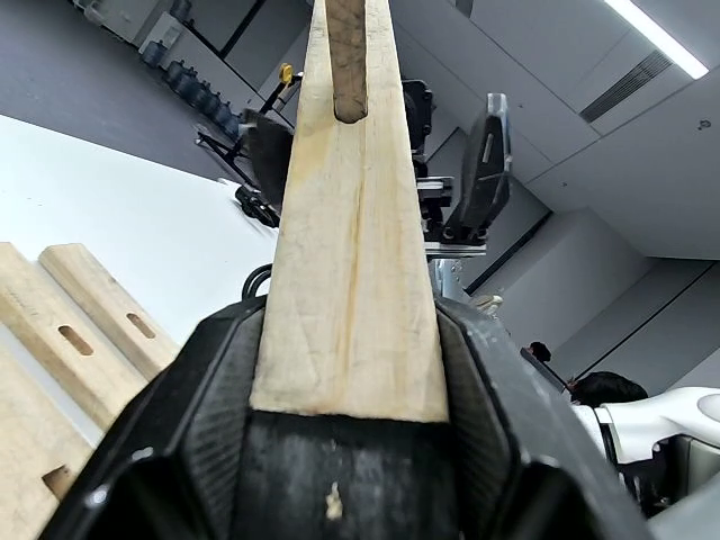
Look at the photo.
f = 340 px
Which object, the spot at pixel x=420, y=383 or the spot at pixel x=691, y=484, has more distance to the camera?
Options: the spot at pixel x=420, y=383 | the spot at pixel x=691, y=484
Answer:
the spot at pixel x=691, y=484
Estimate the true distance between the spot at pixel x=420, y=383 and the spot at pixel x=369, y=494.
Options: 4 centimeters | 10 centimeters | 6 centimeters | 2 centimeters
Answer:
2 centimeters
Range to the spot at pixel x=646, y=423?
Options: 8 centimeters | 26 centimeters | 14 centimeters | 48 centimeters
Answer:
26 centimeters
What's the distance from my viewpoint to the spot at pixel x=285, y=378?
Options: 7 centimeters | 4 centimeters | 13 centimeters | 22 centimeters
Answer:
7 centimeters
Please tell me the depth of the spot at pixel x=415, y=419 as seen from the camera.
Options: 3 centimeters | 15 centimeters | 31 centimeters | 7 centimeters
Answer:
7 centimeters
